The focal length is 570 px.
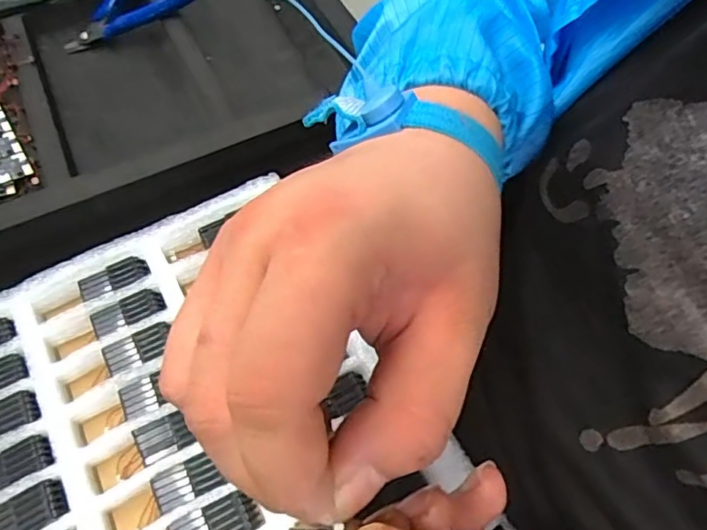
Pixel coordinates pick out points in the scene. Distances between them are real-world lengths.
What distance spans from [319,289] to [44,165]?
1.054 feet

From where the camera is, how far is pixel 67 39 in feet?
1.433

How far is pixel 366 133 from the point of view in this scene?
204 millimetres

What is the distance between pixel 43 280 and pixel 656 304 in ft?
0.994

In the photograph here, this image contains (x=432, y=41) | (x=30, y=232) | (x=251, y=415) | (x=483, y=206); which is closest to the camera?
(x=251, y=415)

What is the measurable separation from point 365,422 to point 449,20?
0.166 meters

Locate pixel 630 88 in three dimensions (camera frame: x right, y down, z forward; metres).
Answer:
(0.099, -0.064, 0.212)

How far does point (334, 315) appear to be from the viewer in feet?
0.429

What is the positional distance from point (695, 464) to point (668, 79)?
13.4cm

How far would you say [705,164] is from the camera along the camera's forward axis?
199 millimetres

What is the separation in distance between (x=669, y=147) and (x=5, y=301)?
0.327 metres

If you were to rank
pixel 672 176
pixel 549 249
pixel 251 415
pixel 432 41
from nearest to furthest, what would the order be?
pixel 251 415 < pixel 672 176 < pixel 432 41 < pixel 549 249

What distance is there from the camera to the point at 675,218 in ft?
0.688

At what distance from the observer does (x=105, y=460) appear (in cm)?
29.2

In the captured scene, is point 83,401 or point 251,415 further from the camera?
point 83,401

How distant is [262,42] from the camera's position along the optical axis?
0.449 metres

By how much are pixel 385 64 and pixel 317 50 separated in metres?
0.235

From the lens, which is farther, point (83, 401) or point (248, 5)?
point (248, 5)

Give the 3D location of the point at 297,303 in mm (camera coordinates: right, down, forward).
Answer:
(-13, 8, 128)

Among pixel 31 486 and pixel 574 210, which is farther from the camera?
pixel 31 486

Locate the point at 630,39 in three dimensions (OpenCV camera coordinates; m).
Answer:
(0.102, -0.084, 0.218)

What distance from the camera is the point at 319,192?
0.144m

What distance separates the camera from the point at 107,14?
43.0 centimetres
